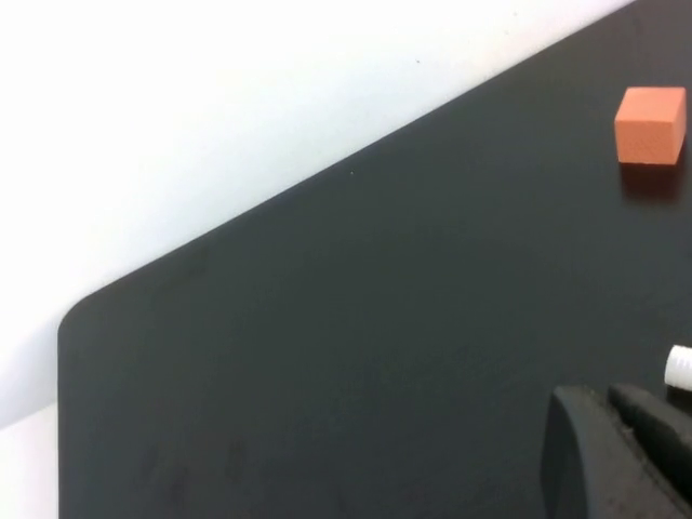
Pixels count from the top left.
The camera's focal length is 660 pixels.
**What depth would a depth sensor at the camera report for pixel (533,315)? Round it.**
40 cm

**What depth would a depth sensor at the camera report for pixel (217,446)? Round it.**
41 cm

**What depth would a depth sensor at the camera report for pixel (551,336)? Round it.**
38 cm

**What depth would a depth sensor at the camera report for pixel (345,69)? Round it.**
56 cm

